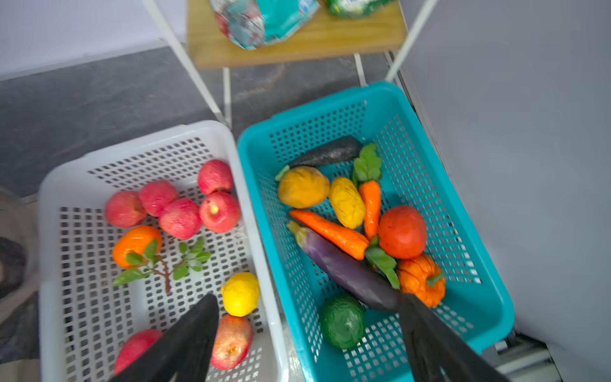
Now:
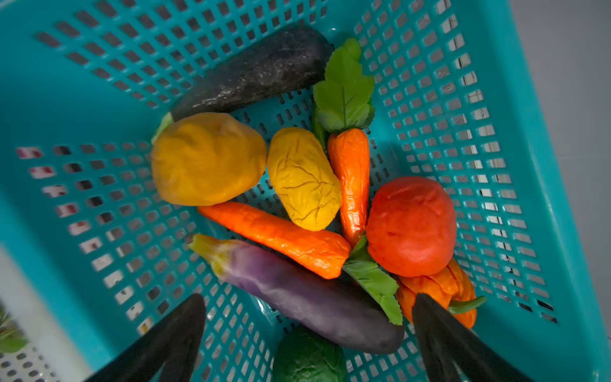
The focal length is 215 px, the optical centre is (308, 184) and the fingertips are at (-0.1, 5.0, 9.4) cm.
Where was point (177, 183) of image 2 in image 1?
[293, 191]
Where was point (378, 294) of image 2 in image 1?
[385, 268]
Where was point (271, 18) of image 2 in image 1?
[337, 133]
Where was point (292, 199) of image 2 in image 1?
[341, 206]
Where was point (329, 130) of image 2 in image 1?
[360, 180]
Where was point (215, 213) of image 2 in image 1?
[299, 214]
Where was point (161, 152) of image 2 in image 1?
[288, 178]
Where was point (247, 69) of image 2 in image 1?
[326, 151]
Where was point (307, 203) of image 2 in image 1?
[349, 208]
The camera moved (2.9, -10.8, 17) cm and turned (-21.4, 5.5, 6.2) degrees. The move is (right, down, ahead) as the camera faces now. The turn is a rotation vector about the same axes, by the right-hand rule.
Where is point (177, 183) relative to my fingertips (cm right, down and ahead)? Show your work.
Same point in image 1: (293, 191)
Lens distortion: small
With the camera's turn undone = (293, 191) rotated by (21.4, -5.5, -6.2) degrees = (267, 110)
Parallax in x = 267 - 177 = 90 px
Pixels from centre = 267 - 308 = -41 px
Depth = (focal length * move right - pixels from centre * move ahead) / parallax = (215 * 2.9 - (-41) * 17) / 90 = (623.5 - (-697)) / 90 = 1320.5 / 90 = 14.7 cm
Right of the camera = (x - centre x) * depth / focal length = (177 - 308) * 14.7 / 215 = -9.0 cm
Down from the camera = (y - centre y) * depth / focal length = (183 - 184) * 14.7 / 215 = -0.1 cm
From the fingertips = (right, down, depth) - fingertips = (-9.0, -0.1, 14.7) - (-0.1, 5.0, 9.4) = (-8.9, -5.1, 5.3) cm
Between the fingers? no
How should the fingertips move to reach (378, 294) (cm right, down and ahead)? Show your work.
Same point in image 1: (385, 268)
Lens distortion: small
With the camera's turn undone = (385, 268) rotated by (21.4, -5.5, -6.2) degrees = (362, 176)
Parallax in y = 176 - 294 = -118 px
Pixels from centre = 176 - 184 = -8 px
Depth = (focal length * move down - pixels from centre * move ahead) / parallax = (215 * (-10.8) - (-8) * 17) / (-118) = (-2322 - (-136)) / (-118) = -2186 / (-118) = 18.5 cm
Right of the camera ≈ 6.1 cm
Down from the camera ≈ 9.0 cm
From the fingertips = (right, down, depth) - fingertips = (6.1, 9.0, 18.5) - (-0.1, 5.0, 9.4) = (6.2, 4.0, 9.1) cm
Between the fingers? no
